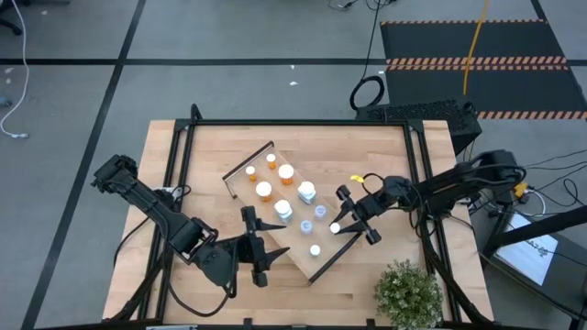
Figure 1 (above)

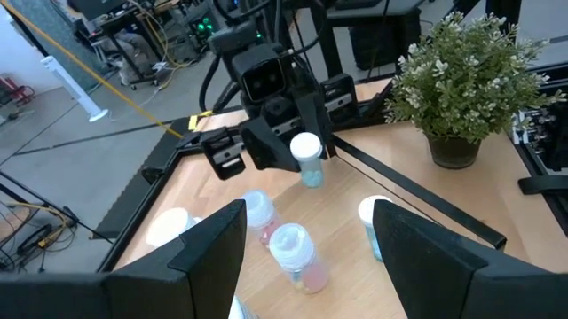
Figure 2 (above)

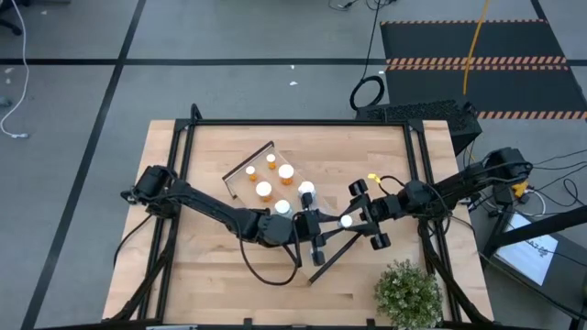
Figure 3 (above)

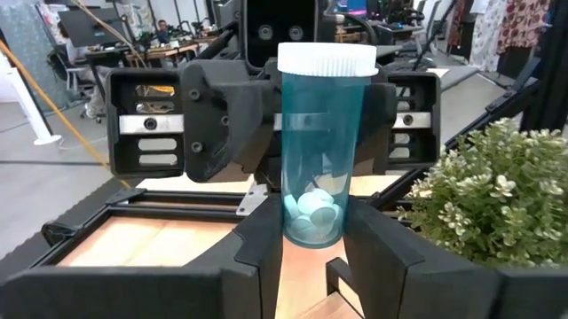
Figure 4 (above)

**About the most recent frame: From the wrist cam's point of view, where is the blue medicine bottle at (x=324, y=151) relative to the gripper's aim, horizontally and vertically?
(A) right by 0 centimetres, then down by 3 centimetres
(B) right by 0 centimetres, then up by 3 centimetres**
(B)

